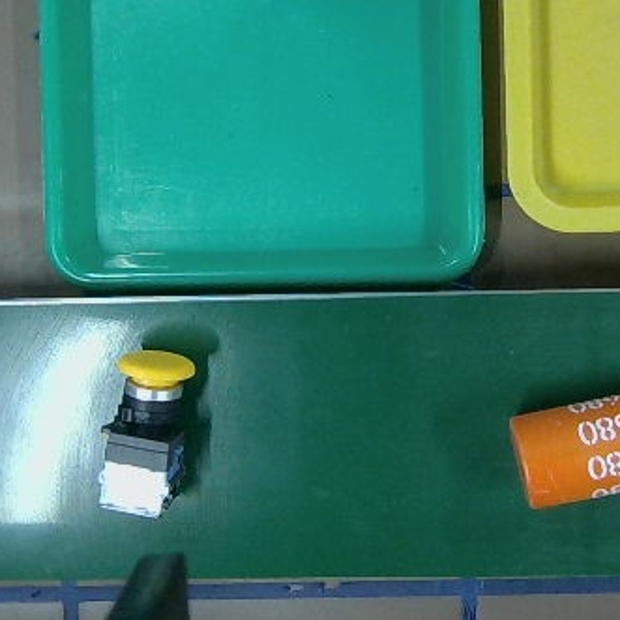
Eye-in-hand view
the orange cylinder at pixel (617, 442) side relative to gripper (left/right) = right
forward gripper travel left to the orange cylinder at pixel (617, 442) = 10.5 inches
